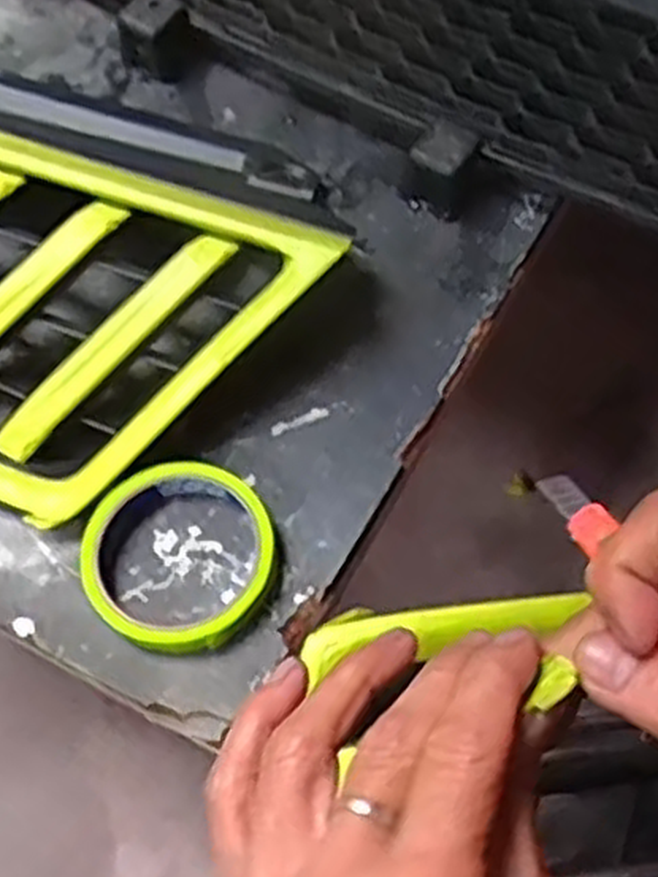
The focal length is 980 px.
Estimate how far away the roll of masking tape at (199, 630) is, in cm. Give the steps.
Opposite edges: (79, 557), (278, 557)
Physical size ≈ 9.9 cm
Size in the image = 278 − 79 = 199 px
Distance from the camera = focal length × physical size / size in the image = 980 × 9.9 / 199 = 48.8 cm
